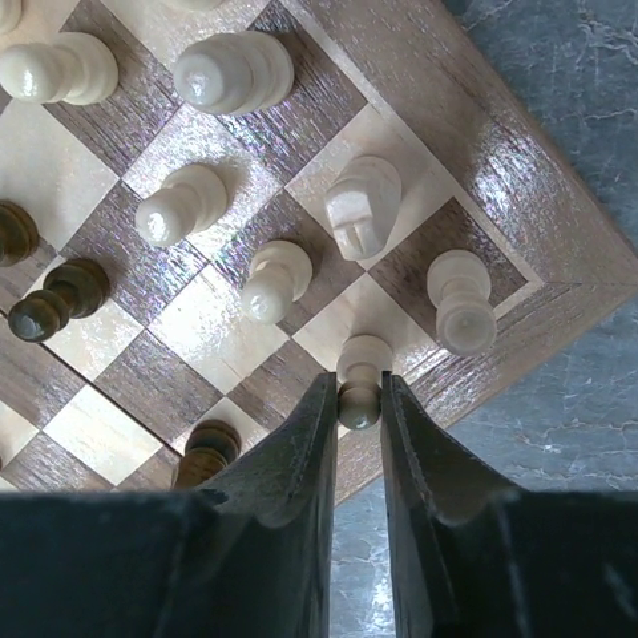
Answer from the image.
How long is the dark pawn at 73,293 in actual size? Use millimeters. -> 29
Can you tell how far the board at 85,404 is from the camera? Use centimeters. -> 17.9
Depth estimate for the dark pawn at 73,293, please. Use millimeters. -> 148
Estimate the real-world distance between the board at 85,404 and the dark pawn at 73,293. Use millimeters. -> 47
